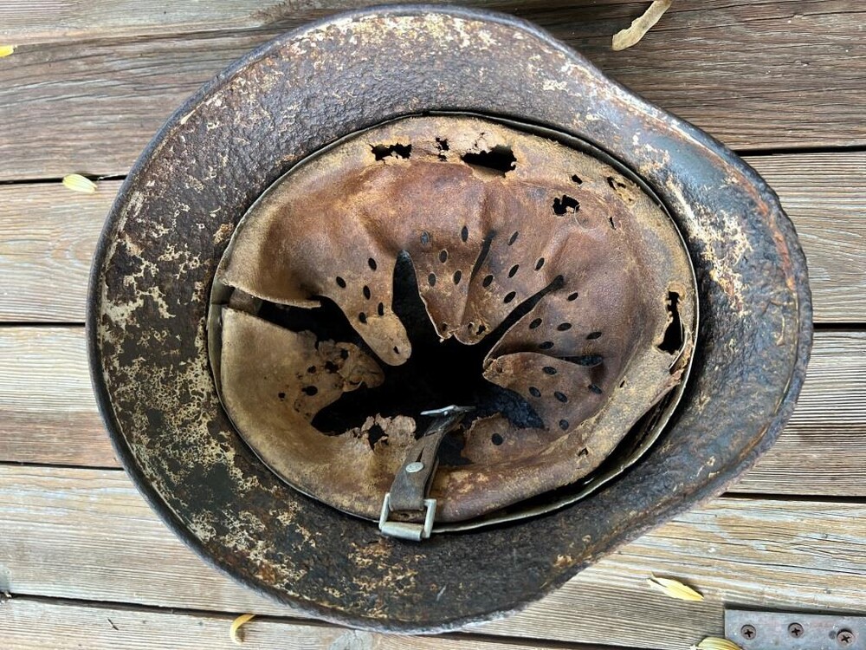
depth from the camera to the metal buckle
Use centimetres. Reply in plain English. Looks like 44 cm.
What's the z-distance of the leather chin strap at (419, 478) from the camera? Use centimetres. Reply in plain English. Depth: 44 cm.
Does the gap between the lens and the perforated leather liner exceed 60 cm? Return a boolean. False
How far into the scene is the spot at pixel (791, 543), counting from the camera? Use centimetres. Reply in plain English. 54 cm, roughly.
